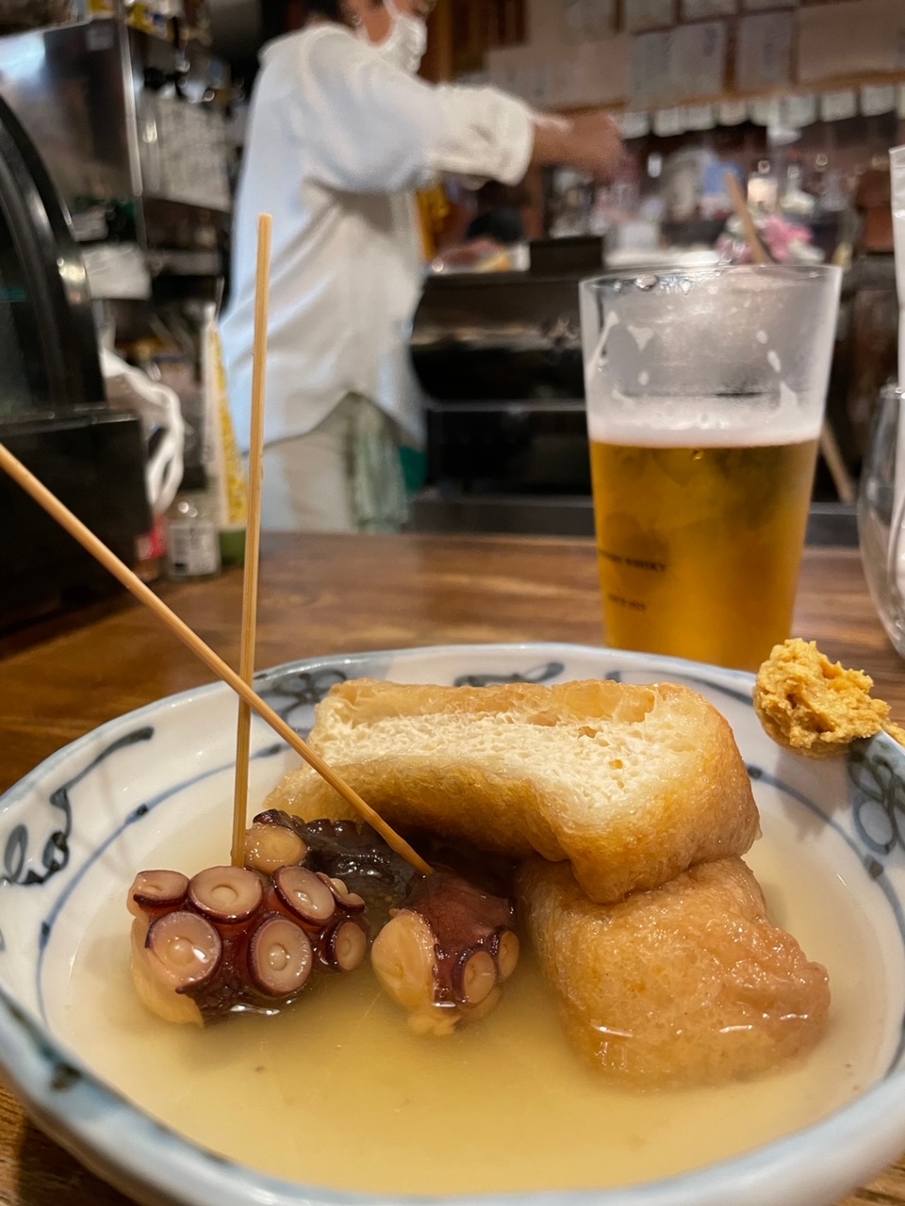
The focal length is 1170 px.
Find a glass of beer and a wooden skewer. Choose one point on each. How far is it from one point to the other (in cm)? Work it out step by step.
Glass of beer: pixel (703, 448), depth ≈ 31.1 cm
Wooden skewer: pixel (250, 537), depth ≈ 22.6 cm
Offset in the image plane ≈ 11.0 cm
Depth offset = 31.1 - 22.6 = 8.5 cm
Total distance = sqrt(offset in the image plane^2 + depth offset^2) = sqrt(11.0^2 + 8.5^2) = 13.9 cm
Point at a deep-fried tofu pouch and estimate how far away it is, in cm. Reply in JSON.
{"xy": [541, 774], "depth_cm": 22.2}
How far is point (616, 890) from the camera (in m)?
0.208
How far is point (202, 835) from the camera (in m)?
0.250
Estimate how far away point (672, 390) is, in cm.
31.9
